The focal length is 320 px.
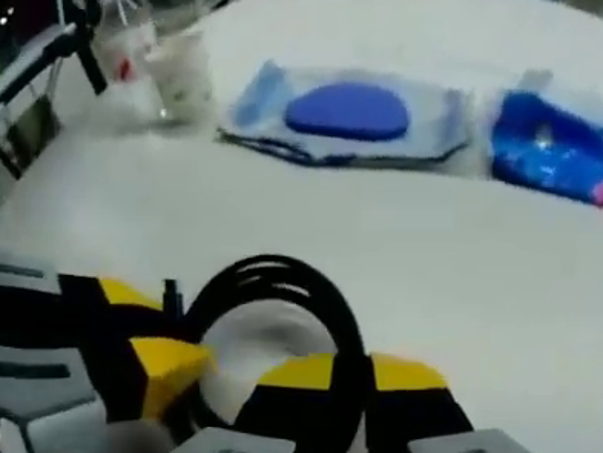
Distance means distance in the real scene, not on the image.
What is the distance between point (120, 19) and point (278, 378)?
357 millimetres

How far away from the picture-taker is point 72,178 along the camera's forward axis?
0.320 meters

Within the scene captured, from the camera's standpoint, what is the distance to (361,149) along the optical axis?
23.7 cm

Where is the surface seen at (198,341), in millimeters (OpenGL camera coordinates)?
(-54, -58, -153)

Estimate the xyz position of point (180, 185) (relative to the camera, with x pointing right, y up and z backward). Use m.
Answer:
(-0.104, 0.034, -0.263)

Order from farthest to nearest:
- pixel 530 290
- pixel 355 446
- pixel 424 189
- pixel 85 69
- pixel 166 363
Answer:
pixel 85 69 > pixel 424 189 > pixel 530 290 > pixel 355 446 > pixel 166 363

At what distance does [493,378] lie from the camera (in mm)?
129

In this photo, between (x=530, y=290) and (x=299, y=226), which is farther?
(x=299, y=226)

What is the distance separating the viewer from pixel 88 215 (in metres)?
0.269

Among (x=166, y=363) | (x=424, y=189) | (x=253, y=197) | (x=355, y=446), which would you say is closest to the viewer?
(x=166, y=363)

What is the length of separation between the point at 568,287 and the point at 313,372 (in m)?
0.163

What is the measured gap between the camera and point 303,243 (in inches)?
8.00

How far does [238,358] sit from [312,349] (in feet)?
0.135

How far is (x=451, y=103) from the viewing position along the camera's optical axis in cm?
24.2

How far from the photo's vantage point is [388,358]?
3.79 inches

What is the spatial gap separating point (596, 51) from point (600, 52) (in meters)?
0.011

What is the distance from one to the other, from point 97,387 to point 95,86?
0.733 m

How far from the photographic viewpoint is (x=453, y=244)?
0.181 meters

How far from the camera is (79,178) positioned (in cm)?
31.5

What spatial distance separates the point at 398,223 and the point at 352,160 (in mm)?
62

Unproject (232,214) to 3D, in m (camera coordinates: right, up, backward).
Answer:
(-0.050, 0.008, -0.231)

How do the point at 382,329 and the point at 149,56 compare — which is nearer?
the point at 382,329

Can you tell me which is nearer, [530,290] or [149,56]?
[530,290]
